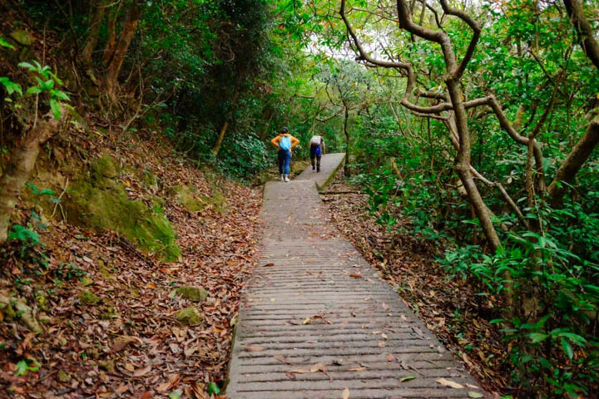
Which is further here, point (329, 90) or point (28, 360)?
point (329, 90)

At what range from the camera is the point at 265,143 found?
1709 cm

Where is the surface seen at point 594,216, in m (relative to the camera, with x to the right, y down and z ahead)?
(4.39, 0.25, 5.39)

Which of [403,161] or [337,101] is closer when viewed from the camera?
[403,161]

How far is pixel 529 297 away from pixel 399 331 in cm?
142

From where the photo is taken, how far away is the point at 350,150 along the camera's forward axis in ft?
58.5

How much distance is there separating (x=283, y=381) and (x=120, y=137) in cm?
573

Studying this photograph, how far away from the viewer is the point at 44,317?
308 centimetres

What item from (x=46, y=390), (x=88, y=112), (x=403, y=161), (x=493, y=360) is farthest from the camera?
(x=403, y=161)

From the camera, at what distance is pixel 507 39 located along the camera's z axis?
684 centimetres

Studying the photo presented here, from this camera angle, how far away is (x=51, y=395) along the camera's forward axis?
2541 millimetres

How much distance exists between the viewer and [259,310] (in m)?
4.57

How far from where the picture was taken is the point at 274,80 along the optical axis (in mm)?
12820

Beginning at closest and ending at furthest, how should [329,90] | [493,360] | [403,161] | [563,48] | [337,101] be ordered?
[493,360], [563,48], [403,161], [337,101], [329,90]

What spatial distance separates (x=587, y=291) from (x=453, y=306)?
2085 mm

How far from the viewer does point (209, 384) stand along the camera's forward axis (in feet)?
10.6

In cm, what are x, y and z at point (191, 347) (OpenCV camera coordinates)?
(-113, 155, 379)

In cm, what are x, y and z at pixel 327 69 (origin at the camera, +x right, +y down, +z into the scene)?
(118, -552, 1533)

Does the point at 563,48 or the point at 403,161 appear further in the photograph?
the point at 403,161

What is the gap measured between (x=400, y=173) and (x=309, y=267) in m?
4.13

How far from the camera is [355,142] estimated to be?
17.2 m

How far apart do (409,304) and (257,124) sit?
41.9 ft

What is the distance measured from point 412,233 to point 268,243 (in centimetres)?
290
